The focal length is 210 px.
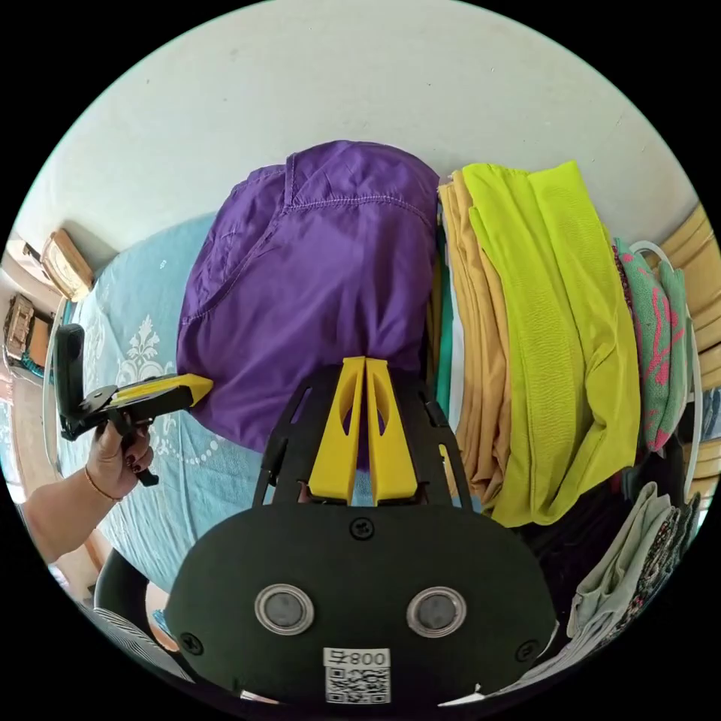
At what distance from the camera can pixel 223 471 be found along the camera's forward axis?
0.799 ft

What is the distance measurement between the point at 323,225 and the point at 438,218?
12.8 centimetres

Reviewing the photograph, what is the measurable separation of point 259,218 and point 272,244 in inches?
2.73

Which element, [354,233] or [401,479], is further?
[354,233]

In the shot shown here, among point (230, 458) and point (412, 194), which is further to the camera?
point (230, 458)

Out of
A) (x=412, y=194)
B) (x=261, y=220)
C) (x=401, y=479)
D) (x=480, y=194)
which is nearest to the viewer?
(x=401, y=479)

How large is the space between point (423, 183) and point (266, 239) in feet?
0.635

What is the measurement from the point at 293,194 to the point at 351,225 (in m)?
0.127

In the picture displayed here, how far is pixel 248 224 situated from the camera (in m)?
0.218

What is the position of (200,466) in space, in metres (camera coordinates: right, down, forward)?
(-0.260, 0.161, 0.256)

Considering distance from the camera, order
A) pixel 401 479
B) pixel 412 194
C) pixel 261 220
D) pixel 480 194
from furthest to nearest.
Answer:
pixel 261 220 > pixel 412 194 > pixel 480 194 > pixel 401 479

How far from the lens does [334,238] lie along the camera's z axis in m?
0.171

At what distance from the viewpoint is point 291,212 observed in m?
0.205

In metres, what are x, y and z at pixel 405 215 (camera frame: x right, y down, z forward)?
(0.041, -0.141, 0.168)

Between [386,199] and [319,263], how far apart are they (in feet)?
0.324

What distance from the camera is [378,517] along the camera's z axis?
4.7 cm

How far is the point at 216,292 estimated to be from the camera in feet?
0.676

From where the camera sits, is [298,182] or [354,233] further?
[298,182]

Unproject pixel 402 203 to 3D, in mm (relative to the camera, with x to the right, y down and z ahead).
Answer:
(41, -161, 172)

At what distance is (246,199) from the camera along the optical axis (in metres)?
0.226

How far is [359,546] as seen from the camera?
0.040m

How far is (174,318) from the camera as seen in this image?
298mm

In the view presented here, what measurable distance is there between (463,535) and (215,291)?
29.6cm
